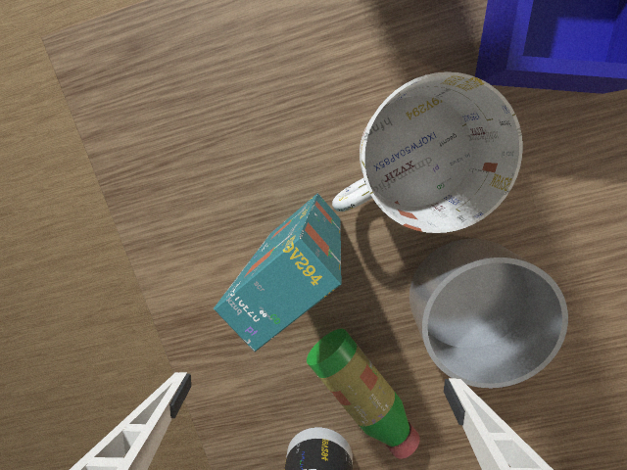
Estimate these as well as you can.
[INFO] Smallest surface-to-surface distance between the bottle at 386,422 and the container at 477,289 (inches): 2.0
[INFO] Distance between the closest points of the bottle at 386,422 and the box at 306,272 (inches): 3.0
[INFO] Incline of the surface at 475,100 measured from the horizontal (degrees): 88
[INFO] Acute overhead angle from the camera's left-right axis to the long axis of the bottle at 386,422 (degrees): 53
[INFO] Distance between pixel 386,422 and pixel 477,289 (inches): 5.4
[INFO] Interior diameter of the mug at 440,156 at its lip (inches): 3.7
